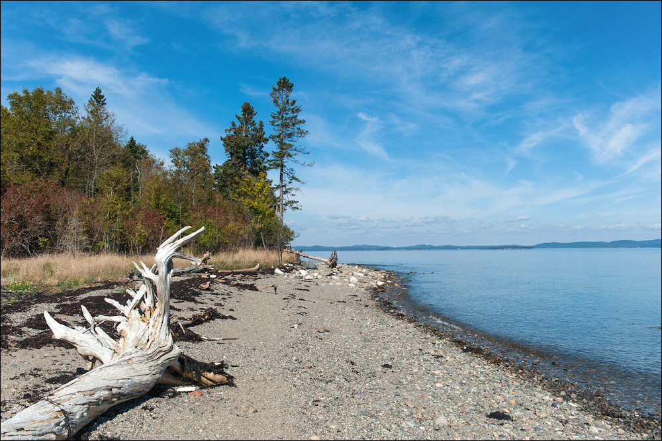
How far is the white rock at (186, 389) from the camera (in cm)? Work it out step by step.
Opposite edges: (175, 390), (197, 388)
True size ≈ 35.0 cm
Apparent size = √((197 − 175)² + (390 − 388)²) = 22 px
Focal length ≈ 330 px
Distance from the camera = focal length × true size / apparent size = 330 × 35.0 / 22 = 525.0 cm
